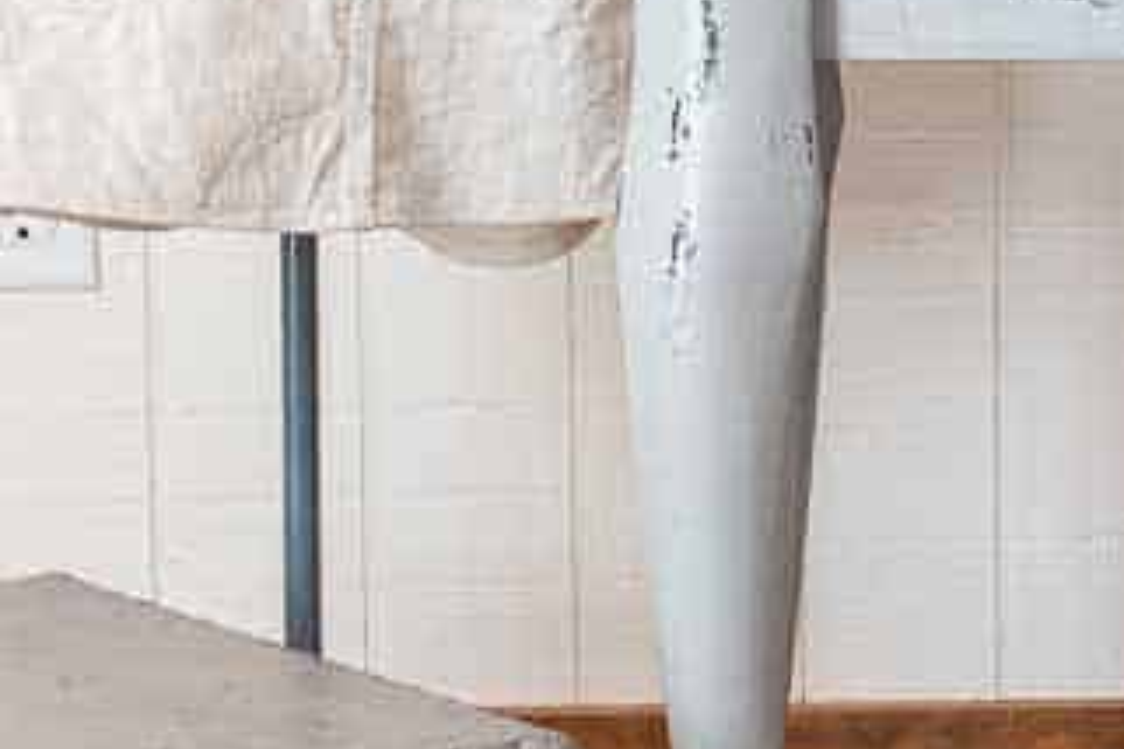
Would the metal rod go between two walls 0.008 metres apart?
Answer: no
